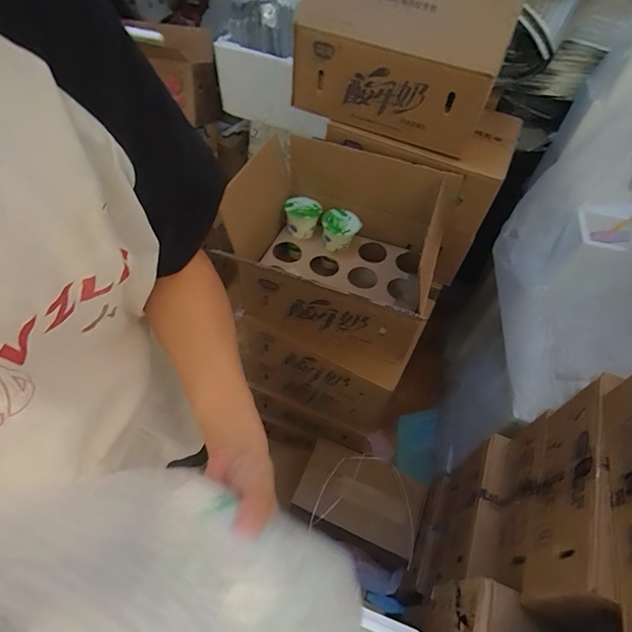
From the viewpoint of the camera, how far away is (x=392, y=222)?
3.060ft

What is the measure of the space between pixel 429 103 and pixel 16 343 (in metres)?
0.759

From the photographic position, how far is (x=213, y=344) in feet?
1.327

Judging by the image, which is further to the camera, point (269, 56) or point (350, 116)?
point (269, 56)

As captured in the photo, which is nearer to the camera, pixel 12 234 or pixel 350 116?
pixel 12 234

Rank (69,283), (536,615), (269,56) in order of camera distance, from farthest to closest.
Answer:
(269,56) → (536,615) → (69,283)

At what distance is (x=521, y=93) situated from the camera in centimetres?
115.6

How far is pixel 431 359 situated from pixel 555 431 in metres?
0.937

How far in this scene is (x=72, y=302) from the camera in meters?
0.271

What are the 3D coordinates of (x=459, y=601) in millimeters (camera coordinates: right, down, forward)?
(205, 406, 582)

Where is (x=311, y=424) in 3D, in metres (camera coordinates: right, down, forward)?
(-0.011, 0.301, 1.134)

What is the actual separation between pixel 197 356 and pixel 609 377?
0.534 metres

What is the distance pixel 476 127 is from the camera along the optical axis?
0.890m

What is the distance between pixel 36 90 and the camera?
0.197m

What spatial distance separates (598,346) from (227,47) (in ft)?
3.713

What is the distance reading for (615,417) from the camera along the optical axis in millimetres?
495

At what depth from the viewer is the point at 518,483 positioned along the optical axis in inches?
28.12

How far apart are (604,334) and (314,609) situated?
675 mm

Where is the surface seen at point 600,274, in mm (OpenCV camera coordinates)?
(576, -85, 828)

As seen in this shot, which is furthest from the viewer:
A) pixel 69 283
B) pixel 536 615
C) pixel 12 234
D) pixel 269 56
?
pixel 269 56

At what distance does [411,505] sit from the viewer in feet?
3.514

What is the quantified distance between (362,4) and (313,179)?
33.0cm

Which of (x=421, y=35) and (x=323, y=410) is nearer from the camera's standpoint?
(x=421, y=35)
